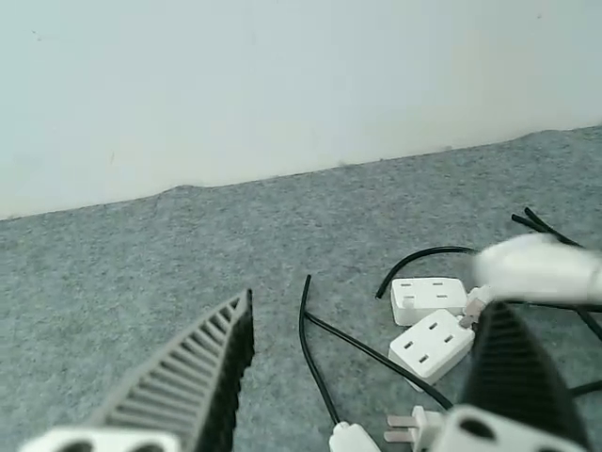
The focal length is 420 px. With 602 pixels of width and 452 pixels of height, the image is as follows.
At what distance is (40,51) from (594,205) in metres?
0.523

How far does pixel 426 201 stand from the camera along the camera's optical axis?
0.419m

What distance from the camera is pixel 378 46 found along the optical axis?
423 mm

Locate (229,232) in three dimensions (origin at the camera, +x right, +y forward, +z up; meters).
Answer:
(-0.068, 0.412, -0.006)

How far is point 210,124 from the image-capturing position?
0.447 meters

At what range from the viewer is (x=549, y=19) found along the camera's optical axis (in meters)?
0.427

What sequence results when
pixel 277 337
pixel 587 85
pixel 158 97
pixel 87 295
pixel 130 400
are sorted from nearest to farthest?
1. pixel 130 400
2. pixel 277 337
3. pixel 87 295
4. pixel 158 97
5. pixel 587 85

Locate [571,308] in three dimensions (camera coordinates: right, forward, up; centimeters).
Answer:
(18.7, 29.3, -5.6)

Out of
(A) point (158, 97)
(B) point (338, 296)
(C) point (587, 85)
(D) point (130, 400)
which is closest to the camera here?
(D) point (130, 400)

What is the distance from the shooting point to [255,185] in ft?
1.573

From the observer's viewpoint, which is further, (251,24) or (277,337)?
(251,24)

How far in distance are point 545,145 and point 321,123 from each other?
0.256 metres

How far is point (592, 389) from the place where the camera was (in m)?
0.245

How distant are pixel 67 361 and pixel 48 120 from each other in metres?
0.249

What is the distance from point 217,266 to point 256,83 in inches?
7.46

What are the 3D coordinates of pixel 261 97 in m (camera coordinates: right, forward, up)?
(-0.040, 0.437, 0.132)

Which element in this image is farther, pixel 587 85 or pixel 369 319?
pixel 587 85

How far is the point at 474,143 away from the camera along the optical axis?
19.62 inches

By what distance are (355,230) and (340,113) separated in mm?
141

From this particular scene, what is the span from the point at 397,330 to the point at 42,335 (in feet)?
0.880

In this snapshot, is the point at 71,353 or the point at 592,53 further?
the point at 592,53

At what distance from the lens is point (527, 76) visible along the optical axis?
46.0 cm

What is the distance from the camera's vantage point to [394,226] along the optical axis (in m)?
0.391
